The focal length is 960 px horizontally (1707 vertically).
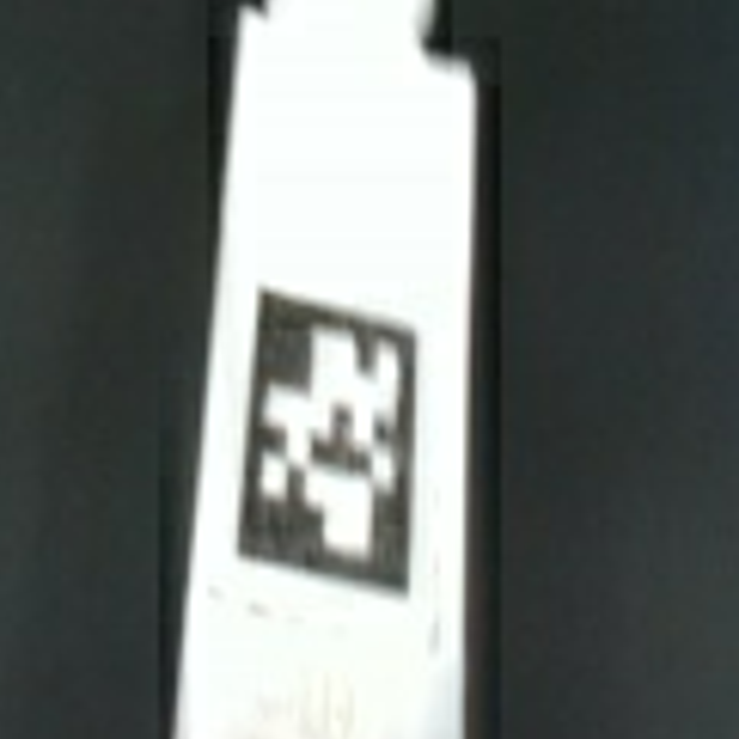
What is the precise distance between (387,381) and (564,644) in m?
0.04

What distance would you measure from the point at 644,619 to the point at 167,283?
7.6 cm

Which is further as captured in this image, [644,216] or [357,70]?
[644,216]

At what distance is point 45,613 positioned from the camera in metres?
0.13

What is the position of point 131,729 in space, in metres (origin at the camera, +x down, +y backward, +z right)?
(0.027, -0.128, -0.032)

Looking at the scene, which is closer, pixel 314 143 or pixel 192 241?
pixel 314 143

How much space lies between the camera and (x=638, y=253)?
16.2cm

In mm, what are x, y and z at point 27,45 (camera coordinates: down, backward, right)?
(-30, -153, -56)

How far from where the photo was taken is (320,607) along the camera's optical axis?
0.11m

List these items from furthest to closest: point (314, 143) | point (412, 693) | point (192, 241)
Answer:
point (192, 241), point (314, 143), point (412, 693)

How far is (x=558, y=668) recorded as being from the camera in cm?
14.2

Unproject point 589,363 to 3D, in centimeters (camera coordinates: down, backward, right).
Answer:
(-0.1, -15.5, 3.4)

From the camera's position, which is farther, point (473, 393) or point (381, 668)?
point (473, 393)

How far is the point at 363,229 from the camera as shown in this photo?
0.12 meters

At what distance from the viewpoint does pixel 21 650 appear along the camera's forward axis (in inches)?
5.03

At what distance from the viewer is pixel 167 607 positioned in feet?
0.44

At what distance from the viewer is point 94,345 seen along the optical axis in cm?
14.2

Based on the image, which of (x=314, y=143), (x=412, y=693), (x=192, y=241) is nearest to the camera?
(x=412, y=693)

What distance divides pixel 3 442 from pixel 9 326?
11mm

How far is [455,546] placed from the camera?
0.11 metres

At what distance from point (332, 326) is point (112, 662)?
41 millimetres

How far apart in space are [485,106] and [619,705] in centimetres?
5.9
